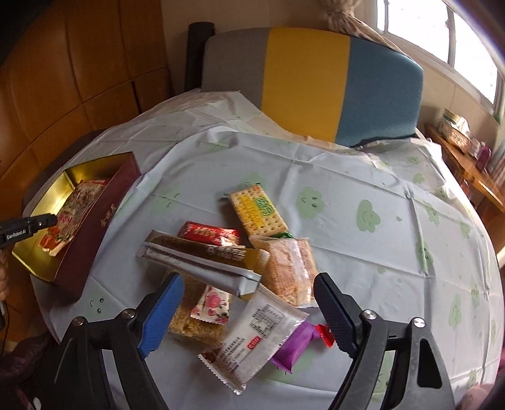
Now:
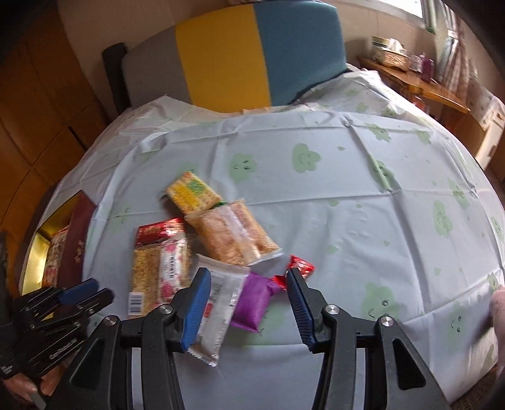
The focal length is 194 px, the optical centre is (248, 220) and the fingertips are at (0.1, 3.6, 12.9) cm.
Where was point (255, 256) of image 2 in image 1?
[306, 300]
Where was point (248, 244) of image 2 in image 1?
[305, 287]
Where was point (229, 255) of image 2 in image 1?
[286, 293]
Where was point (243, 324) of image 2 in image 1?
[279, 362]
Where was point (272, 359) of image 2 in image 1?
[286, 397]
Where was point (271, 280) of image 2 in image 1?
[316, 328]
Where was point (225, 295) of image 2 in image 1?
[277, 334]
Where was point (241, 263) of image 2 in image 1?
[293, 303]
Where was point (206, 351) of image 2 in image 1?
[238, 379]
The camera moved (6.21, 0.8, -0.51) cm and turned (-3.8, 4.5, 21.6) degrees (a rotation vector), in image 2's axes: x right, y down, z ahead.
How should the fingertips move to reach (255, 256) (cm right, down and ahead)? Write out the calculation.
In image 1: (306, 300)
Lens distortion: too large to triangulate
Estimated depth ≈ 19.2 cm
Right of the camera = (x − centre x) × depth ÷ focal length = (255 − 248) × 19.2 ÷ 194 = 0.7 cm
Down from the camera = (y − centre y) × depth ÷ focal length = (256 − 220) × 19.2 ÷ 194 = 3.6 cm
From the fingertips = (right, down, depth) − fingertips = (0.7, 3.6, 19.2) − (0.1, 3.6, 12.9) = (0.6, 0.0, 6.3) cm
Between the fingers? no
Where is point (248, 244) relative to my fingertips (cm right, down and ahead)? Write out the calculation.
In image 1: (305, 287)
Lens distortion: too large to triangulate
Estimated depth ≈ 19.5 cm
Right of the camera = (x − centre x) × depth ÷ focal length = (248 − 248) × 19.5 ÷ 194 = 0.0 cm
Down from the camera = (y − centre y) × depth ÷ focal length = (244 − 220) × 19.5 ÷ 194 = 2.4 cm
From the fingertips = (right, down, depth) − fingertips = (0.0, 2.4, 19.5) − (0.1, 3.6, 12.9) = (-0.1, -1.2, 6.6) cm
Between the fingers? no
